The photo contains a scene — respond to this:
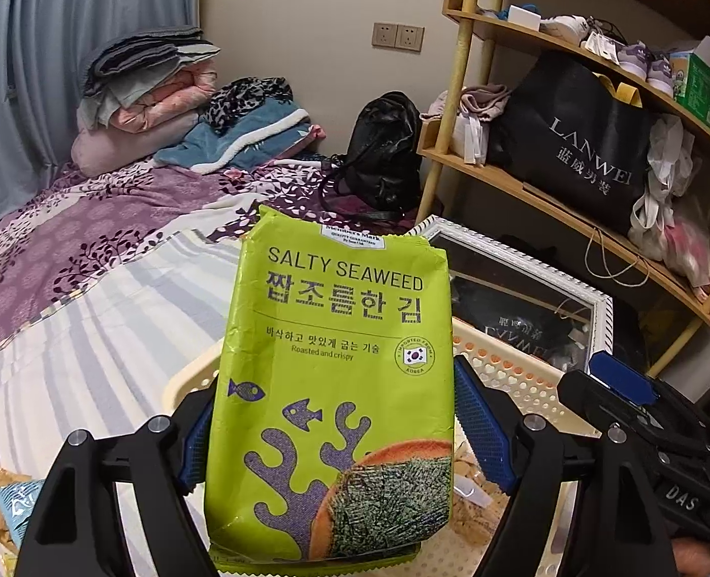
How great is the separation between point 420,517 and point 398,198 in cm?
74.9

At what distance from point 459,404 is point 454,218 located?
2.985 feet

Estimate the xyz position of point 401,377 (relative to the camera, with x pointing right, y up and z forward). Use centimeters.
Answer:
(1.6, -2.9, 10.0)

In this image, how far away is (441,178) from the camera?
0.897m

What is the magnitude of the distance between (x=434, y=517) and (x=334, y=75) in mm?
1165

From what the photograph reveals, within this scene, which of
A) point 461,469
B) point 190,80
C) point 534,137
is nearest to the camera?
point 461,469

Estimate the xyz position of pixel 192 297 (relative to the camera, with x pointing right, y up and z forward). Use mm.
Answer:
(-224, -14, 392)

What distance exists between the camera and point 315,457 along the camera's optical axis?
0.268 feet

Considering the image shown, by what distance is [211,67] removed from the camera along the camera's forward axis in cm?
92.2

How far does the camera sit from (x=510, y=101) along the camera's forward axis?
1.635ft

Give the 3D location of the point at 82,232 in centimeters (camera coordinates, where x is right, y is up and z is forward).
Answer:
(-74.6, 14.8, 60.5)

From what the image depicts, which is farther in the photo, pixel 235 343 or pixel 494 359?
pixel 494 359

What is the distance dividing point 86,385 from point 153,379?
0.103 metres

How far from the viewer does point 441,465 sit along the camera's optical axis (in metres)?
0.089

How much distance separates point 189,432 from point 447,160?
0.622 meters

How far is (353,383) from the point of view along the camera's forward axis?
0.312 feet

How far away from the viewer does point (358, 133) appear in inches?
32.23

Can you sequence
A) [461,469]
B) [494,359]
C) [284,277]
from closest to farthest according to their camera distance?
[284,277] → [461,469] → [494,359]

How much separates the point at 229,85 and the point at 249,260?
1.240 m

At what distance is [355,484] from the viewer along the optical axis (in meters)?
0.081

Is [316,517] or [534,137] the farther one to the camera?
[534,137]

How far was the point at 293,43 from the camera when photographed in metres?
0.903
